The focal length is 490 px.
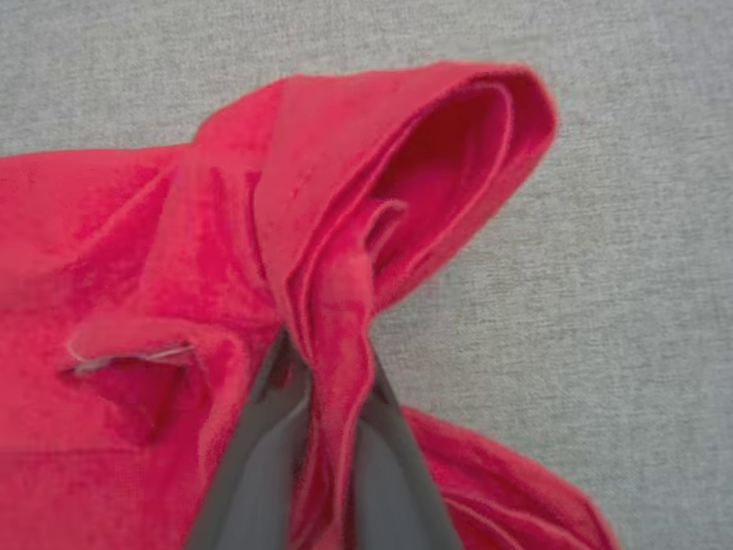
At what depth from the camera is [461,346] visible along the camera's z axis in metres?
0.138

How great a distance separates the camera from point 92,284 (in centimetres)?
13.1

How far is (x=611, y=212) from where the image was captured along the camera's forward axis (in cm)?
14.5

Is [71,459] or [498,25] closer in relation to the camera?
[71,459]

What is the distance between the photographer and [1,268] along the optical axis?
0.130 m

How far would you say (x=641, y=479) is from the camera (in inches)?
5.29

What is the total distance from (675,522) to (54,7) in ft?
0.823

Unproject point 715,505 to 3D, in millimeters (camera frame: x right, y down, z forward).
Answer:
(91, 60, 134)

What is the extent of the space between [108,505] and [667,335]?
16.1 cm

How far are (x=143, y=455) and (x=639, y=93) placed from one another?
0.178m

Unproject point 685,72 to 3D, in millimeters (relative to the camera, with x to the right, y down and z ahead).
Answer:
(94, -60, 154)

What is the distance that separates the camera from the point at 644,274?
0.467 feet

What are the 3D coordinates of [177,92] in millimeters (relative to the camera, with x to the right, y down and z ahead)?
(-61, -60, 150)

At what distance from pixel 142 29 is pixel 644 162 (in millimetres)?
163

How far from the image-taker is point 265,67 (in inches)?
5.99

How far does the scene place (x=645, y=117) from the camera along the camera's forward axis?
15.1 cm

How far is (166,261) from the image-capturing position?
10.9 cm

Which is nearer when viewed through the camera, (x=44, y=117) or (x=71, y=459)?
(x=71, y=459)

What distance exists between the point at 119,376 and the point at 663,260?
154 mm

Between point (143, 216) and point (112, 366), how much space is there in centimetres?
4.3

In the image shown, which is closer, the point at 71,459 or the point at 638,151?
the point at 71,459
